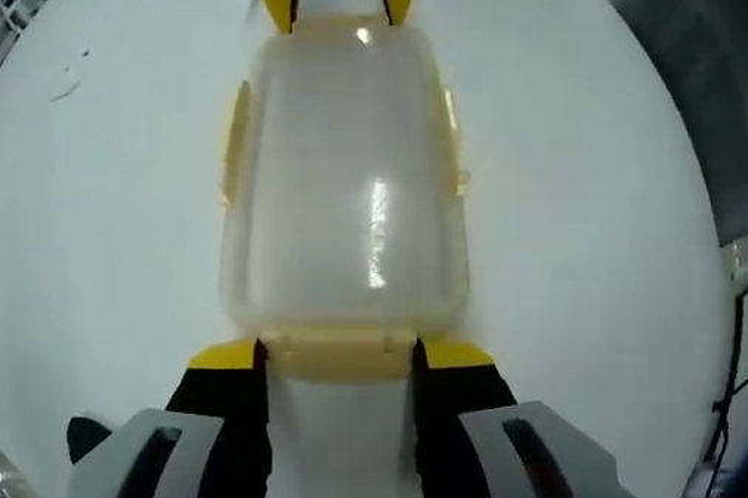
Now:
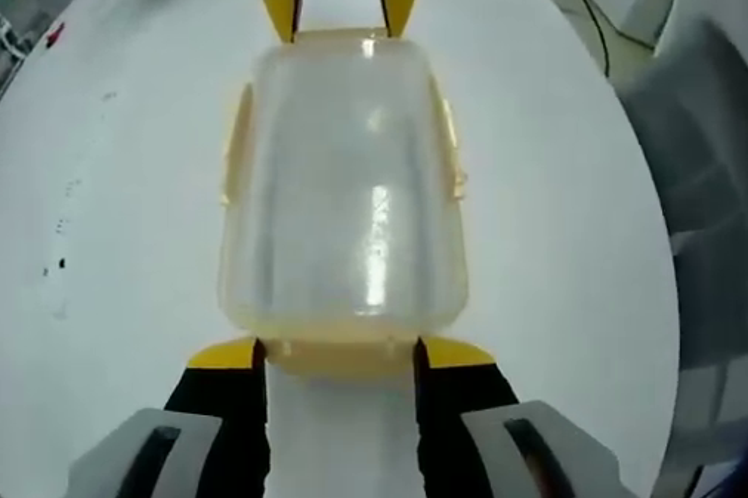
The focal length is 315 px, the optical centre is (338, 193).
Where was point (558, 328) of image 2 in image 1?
[507, 12]
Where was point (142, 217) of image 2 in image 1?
[167, 1]
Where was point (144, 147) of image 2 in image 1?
out of view
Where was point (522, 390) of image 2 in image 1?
[487, 41]
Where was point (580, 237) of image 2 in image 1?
out of view
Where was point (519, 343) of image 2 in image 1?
[470, 12]
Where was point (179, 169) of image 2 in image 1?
out of view
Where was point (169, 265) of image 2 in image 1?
[184, 11]
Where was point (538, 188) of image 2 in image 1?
out of view
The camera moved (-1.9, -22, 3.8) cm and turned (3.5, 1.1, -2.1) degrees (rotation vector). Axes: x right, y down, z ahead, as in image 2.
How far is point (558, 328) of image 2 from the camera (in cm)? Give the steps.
In image 1: (507, 12)
Lens distortion: too large to triangulate
Depth by eye ~ 16.4 cm
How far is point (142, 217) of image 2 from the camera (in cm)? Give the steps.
In image 1: (167, 1)
Lens distortion: too large to triangulate
Depth by eye ~ 22.8 cm
